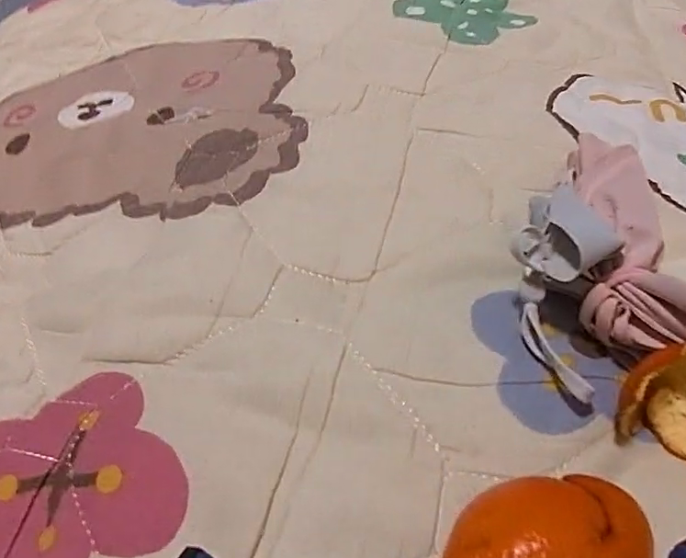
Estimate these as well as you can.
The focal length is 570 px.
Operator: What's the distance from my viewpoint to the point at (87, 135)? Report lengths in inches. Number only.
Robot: 10.9
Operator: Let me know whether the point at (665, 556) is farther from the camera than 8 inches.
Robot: No
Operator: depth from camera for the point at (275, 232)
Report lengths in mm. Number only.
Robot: 216
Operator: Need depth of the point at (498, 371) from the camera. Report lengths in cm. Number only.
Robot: 17.0
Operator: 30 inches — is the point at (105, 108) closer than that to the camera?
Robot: Yes
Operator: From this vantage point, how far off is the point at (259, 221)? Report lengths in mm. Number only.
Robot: 221
